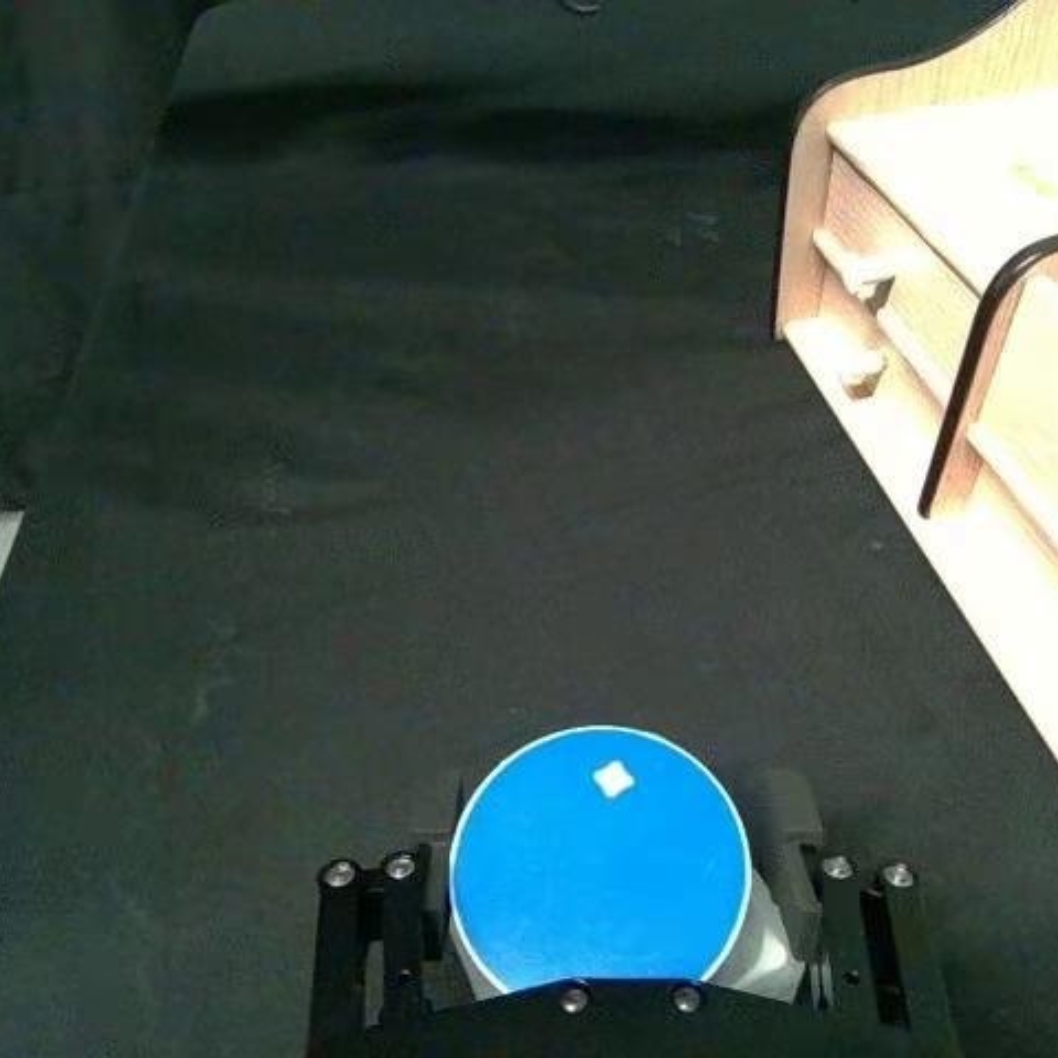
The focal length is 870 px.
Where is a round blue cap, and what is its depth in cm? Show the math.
Location: (600, 858)
Opposite edges: (451, 866), (746, 845)
Size in pixels = √((746 - 451)² + (866 - 845)²) = 296 px
Real size ≈ 4.9 cm
Distance from the camera = focal length × real size / size in pixels = 870 × 4.9 / 296 = 14.4 cm
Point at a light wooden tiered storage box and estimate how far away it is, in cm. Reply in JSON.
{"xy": [1030, 281], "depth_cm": 20.3}
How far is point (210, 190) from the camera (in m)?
0.471
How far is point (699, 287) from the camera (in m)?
0.371
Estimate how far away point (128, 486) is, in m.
0.314
